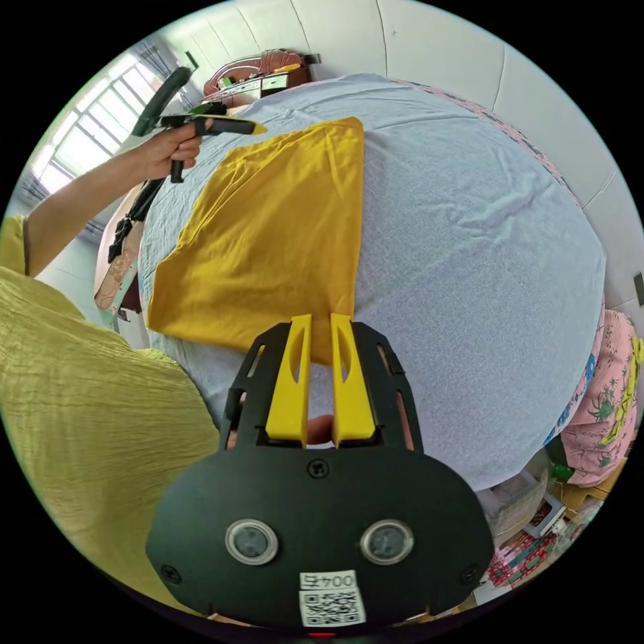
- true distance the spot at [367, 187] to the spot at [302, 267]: 6.5 inches
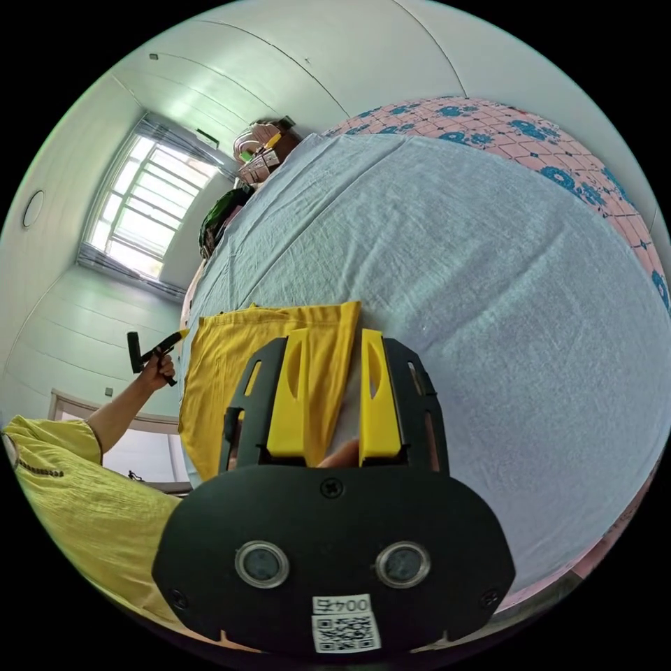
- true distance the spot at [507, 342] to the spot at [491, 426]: 2.8 inches
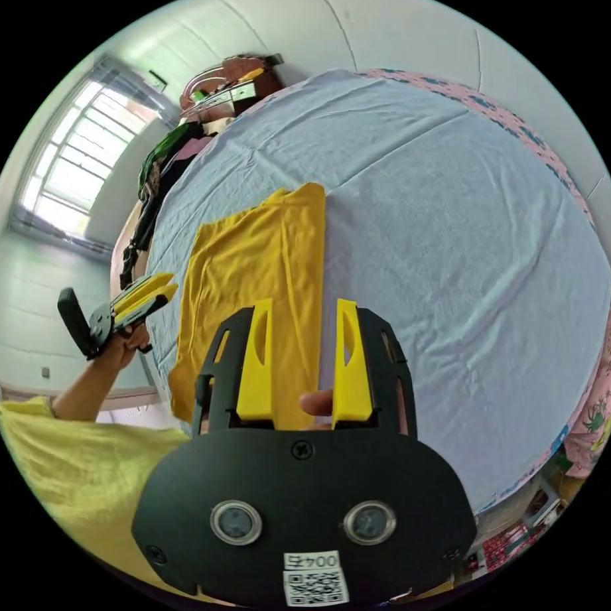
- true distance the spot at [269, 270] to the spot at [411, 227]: 8.8 inches
